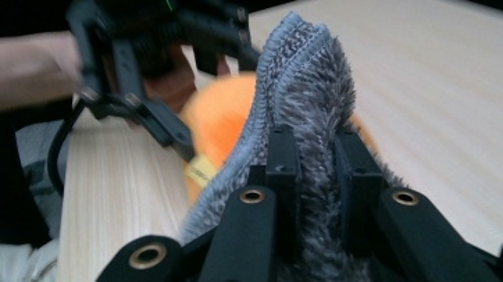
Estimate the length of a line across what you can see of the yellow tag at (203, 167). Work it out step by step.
True size ≈ 1.1 cm
Endpoints: (193, 178), (209, 162)
Size in the image = √((209 - 193)² + (178 - 162)²) = 23 px
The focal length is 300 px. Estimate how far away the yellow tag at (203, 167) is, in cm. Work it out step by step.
Distance = focal length × true size / size in the image = 300 × 1.1 / 23 = 14.3 cm
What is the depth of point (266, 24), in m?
0.508
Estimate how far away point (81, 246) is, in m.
0.222
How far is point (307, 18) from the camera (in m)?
0.505
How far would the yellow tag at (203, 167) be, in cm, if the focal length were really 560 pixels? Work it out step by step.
Distance = focal length × true size / size in the image = 560 × 1.1 / 23 = 26.8 cm
